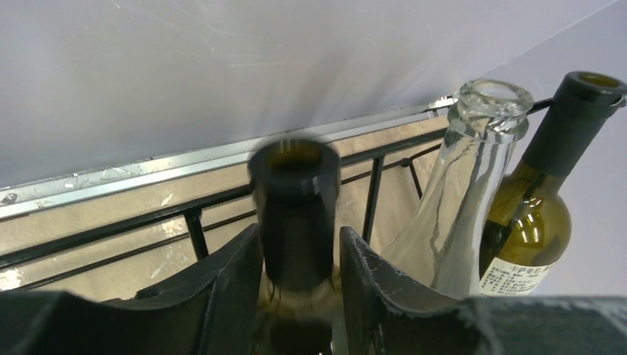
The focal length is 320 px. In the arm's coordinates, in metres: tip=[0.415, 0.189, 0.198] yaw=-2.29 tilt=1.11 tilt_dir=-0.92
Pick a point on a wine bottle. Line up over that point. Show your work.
Wine bottle: at (293, 214)
Spot straight below the gripper: (240, 242)
Gap right in the image ~ -0.019 m (as if seen from straight overhead; perspective puts the point's pixel right of the landing spot)
Gap up in the image ~ 0.002 m
Image right, in the arm's axes = (cos(yaw), sin(yaw)) = (cos(-2.29), sin(-2.29)) = (-0.659, -0.752)
Image up, in the arm's axes = (-sin(yaw), cos(yaw)) = (0.752, -0.659)
Move = gap right * image right + gap up * image up = -0.019 * (-0.659, -0.752) + 0.002 * (0.752, -0.659) = (0.014, 0.013) m
Target = tip + move = (0.415, 0.189) + (0.014, 0.013) = (0.429, 0.202) m
Distance to move = sqrt(0.014**2 + 0.013**2) = 0.019 m
Lined up to begin with (within 0.02 m)? 0.019 < 0.02, so yes
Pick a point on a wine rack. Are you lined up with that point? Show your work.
Wine rack: at (196, 231)
Spot straight below the gripper: (240, 242)
Gap right in the image ~ -0.046 m
Gap up in the image ~ -0.002 m
Image right, in the arm's axes = (cos(yaw), sin(yaw)) = (cos(-2.29), sin(-2.29)) = (-0.659, -0.752)
Image up, in the arm's axes = (-sin(yaw), cos(yaw)) = (0.752, -0.659)
Move = gap right * image right + gap up * image up = -0.046 * (-0.659, -0.752) + (-0.002) * (0.752, -0.659) = (0.029, 0.036) m
Target = tip + move = (0.415, 0.189) + (0.029, 0.036) = (0.444, 0.225) m
Distance to move = sqrt(0.029**2 + 0.036**2) = 0.046 m
Lined up (within 0.02 m)? 0.046 >= 0.02, so no
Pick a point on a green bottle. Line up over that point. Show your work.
Green bottle: at (536, 214)
Spot straight below the gripper: (240, 242)
Gap right in the image ~ 0.166 m
Gap up in the image ~ 0.017 m
Image right, in the arm's axes = (cos(yaw), sin(yaw)) = (cos(-2.29), sin(-2.29)) = (-0.659, -0.752)
Image up, in the arm's axes = (-sin(yaw), cos(yaw)) = (0.752, -0.659)
Move = gap right * image right + gap up * image up = 0.166 * (-0.659, -0.752) + 0.017 * (0.752, -0.659) = (-0.097, -0.136) m
Target = tip + move = (0.415, 0.189) + (-0.097, -0.136) = (0.318, 0.053) m
Distance to move = sqrt((-0.097)**2 + (-0.136)**2) = 0.167 m
Lined up to begin with (within 0.02 m)? 0.167 >= 0.02, so no
